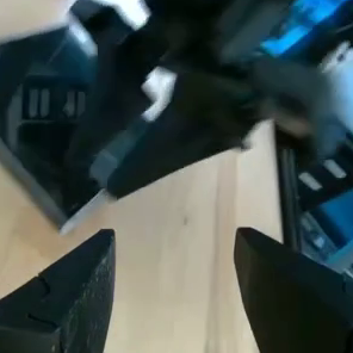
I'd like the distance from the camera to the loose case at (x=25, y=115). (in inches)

9.4 in

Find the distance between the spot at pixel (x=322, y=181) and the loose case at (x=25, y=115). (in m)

0.587 m

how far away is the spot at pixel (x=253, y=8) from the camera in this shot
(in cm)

20.1 cm

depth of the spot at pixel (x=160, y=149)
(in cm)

20.3 cm

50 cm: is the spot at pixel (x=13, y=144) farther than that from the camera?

no

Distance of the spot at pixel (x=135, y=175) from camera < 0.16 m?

no

